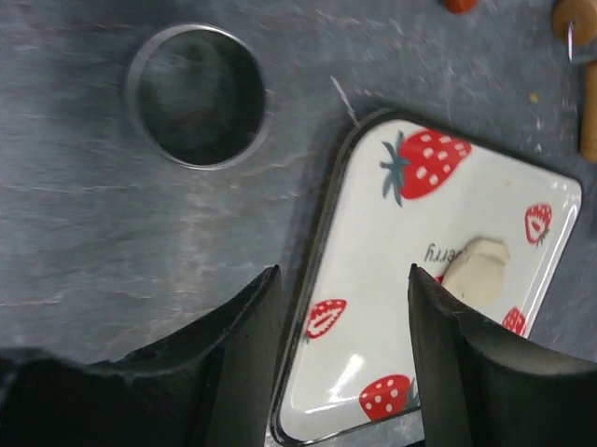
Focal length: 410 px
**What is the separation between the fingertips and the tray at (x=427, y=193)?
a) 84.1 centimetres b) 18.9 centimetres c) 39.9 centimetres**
b

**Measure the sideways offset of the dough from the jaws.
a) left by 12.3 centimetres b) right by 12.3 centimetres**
b

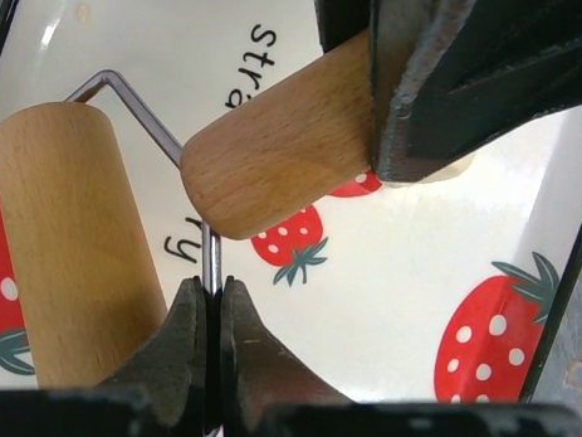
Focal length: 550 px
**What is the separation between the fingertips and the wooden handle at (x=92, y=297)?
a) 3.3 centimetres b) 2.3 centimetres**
a

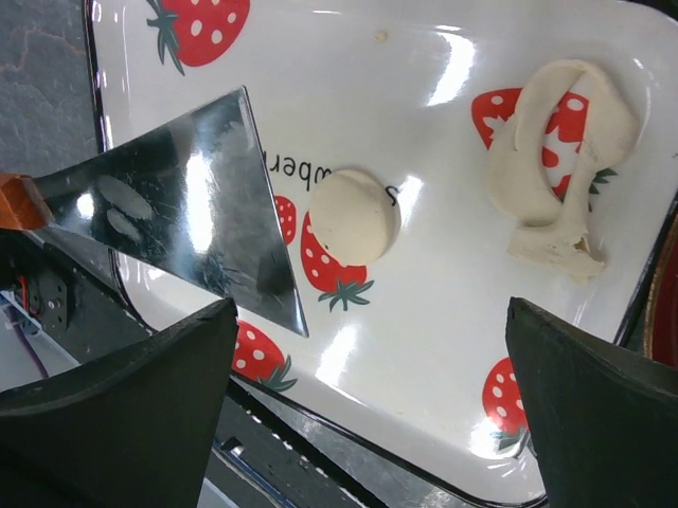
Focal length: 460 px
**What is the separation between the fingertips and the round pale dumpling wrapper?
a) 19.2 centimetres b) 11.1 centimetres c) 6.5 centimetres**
b

